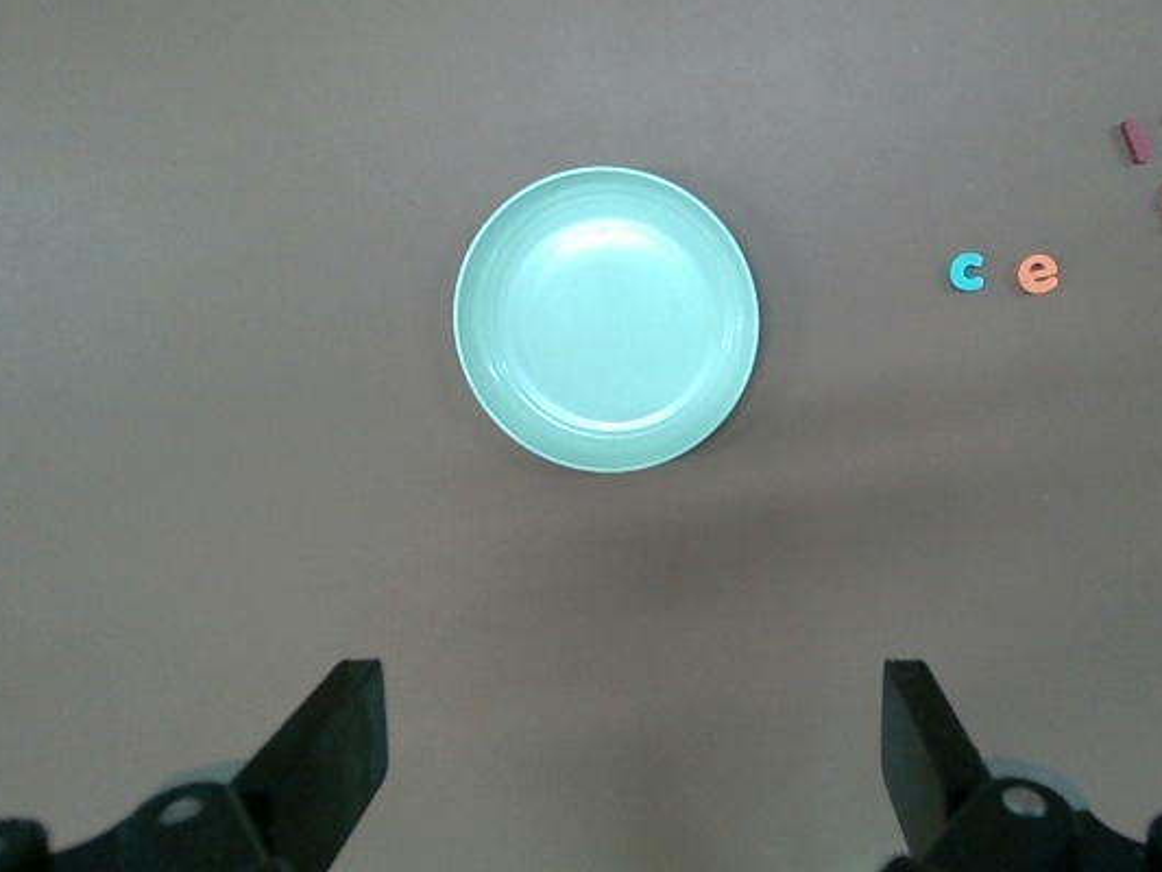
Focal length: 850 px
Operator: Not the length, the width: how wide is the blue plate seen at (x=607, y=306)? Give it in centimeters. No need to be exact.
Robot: roughly 20 cm
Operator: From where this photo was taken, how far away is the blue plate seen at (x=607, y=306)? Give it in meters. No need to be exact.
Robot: Depth: 0.56 m.
